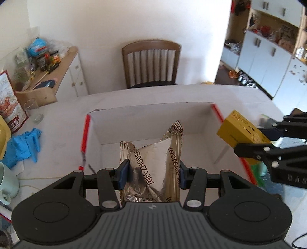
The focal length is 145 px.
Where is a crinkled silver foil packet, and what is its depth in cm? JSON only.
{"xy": [153, 163], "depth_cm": 11.7}
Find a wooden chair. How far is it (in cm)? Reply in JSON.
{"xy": [151, 63], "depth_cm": 101.6}
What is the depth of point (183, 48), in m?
1.038
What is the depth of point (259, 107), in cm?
48.2
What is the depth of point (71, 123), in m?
0.387
